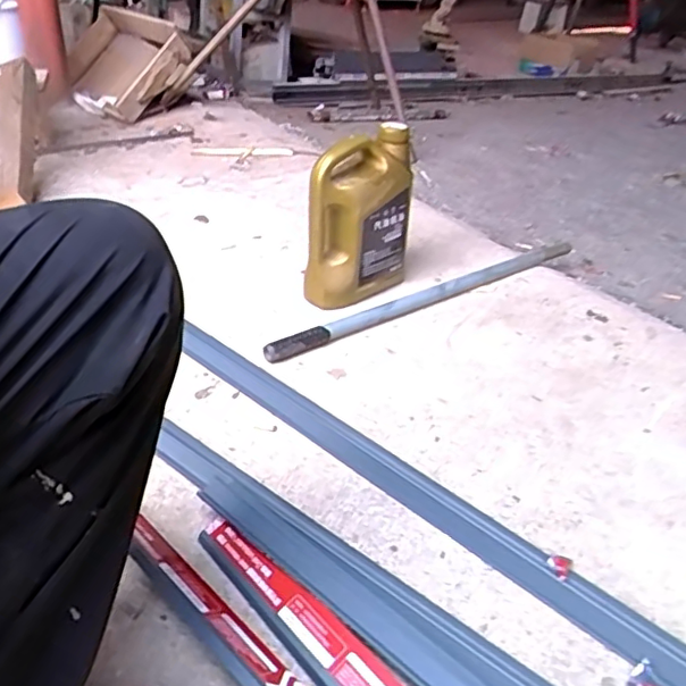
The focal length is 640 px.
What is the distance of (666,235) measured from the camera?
4.977 feet

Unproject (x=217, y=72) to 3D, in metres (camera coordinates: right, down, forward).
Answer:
(-0.433, -0.936, 2.202)

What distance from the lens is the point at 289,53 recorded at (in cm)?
226.3

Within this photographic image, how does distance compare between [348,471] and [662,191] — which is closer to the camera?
[348,471]

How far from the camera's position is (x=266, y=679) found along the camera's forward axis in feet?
1.67

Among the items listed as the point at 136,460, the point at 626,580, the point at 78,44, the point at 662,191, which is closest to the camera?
the point at 136,460

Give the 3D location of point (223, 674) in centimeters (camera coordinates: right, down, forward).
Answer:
(-10.4, 28.8, 55.5)

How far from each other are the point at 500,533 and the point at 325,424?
0.839 feet

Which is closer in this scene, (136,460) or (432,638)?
(136,460)

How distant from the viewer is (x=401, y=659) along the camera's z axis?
1.811 feet

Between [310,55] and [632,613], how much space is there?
232.0 cm

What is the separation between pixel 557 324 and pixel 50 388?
875 mm

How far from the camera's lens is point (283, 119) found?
198.8 centimetres

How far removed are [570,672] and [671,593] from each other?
0.476 ft

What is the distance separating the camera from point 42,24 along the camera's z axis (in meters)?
1.64

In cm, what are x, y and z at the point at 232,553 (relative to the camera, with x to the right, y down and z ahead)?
(-11.2, 21.3, 64.5)

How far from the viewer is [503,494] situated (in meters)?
0.74

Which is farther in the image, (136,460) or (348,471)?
(348,471)

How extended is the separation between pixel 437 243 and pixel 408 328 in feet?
1.04

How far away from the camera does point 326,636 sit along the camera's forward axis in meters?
0.57

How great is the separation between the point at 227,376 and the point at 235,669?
18.04 inches

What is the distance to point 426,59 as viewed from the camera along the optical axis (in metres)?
2.65

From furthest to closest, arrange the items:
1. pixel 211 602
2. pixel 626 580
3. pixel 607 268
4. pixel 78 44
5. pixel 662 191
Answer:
pixel 78 44, pixel 662 191, pixel 607 268, pixel 626 580, pixel 211 602
